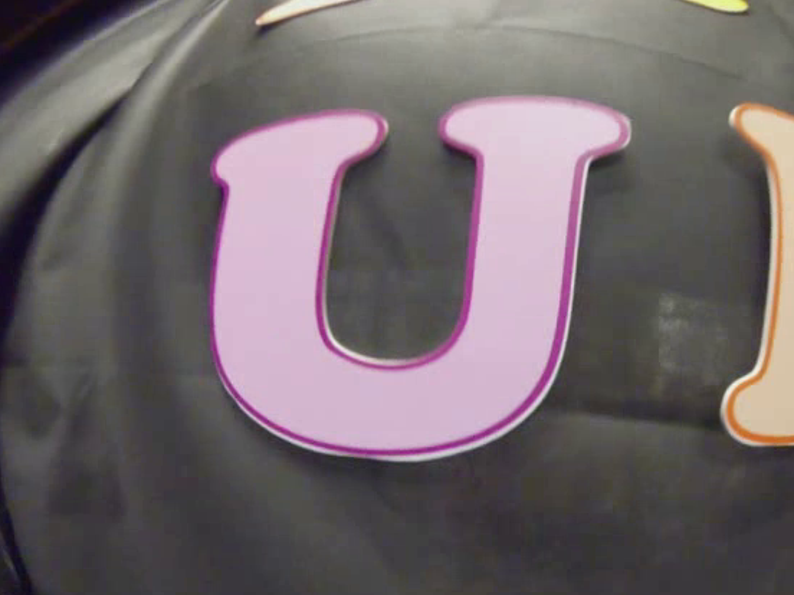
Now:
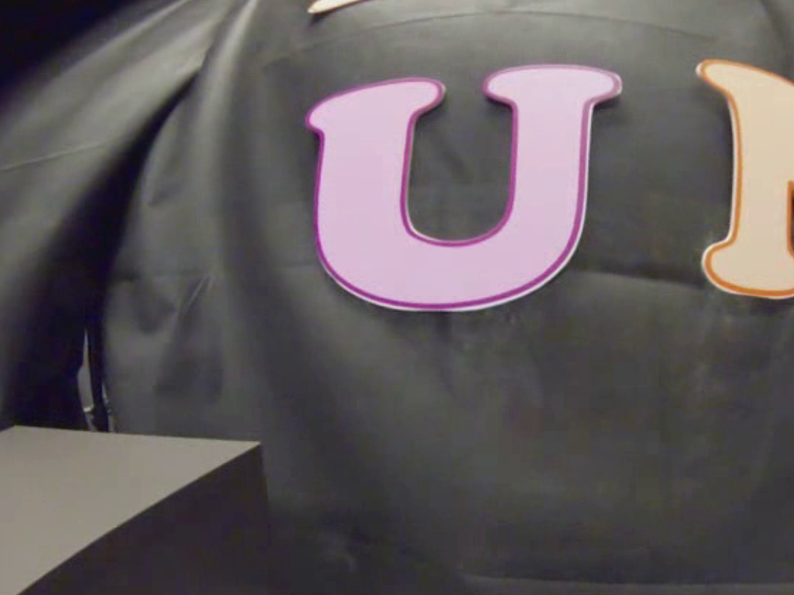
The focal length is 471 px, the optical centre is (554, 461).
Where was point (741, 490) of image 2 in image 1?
out of view
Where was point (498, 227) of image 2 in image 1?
[449, 343]
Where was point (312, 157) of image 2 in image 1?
[214, 220]
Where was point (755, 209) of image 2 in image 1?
[791, 324]
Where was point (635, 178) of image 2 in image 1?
[638, 276]
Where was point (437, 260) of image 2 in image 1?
[367, 388]
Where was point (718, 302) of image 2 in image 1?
[731, 451]
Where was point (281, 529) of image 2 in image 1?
out of view
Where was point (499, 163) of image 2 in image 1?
[455, 242]
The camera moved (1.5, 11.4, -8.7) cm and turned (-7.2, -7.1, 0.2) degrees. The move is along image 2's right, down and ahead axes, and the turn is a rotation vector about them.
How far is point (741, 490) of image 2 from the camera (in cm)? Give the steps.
In image 1: out of view, so can't triangulate
Depth ≈ 47.2 cm
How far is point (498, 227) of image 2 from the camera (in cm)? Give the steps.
In image 1: (449, 343)
Lens distortion: too large to triangulate
Depth ≈ 36.4 cm
